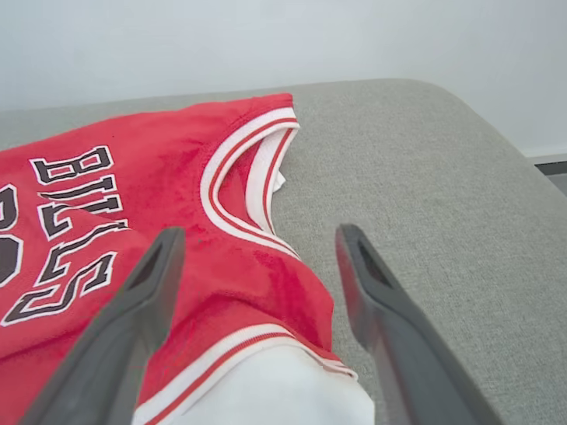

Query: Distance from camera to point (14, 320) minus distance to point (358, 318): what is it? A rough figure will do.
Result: 11 centimeters
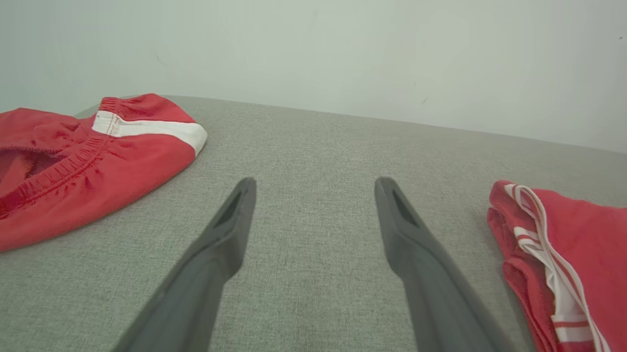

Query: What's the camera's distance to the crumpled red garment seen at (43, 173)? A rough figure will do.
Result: 24 centimeters
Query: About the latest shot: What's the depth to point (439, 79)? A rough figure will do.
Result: 63 centimeters
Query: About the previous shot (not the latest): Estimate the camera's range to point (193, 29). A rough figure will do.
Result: 53 centimeters
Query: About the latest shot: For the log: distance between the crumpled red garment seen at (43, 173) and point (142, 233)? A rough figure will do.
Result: 11 centimeters
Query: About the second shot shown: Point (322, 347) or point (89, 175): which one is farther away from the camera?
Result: Point (89, 175)
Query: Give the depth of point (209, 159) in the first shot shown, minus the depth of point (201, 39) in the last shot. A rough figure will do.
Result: -32 centimeters
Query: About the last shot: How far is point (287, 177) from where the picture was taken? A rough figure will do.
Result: 30 centimeters
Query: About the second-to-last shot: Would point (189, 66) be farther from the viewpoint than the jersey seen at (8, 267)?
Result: Yep
